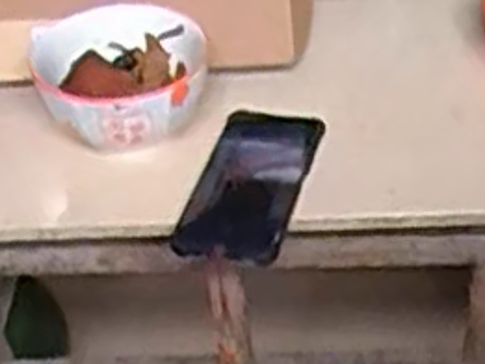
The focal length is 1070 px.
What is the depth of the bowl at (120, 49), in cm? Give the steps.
Edge pixels: (31, 75), (207, 75)
Physical span ≈ 13.5 cm
Span in pixels = 207 - 31 = 176 px
Depth = focal length * physical span / span in pixels = 1070 * 13.5 / 176 = 82.1 cm
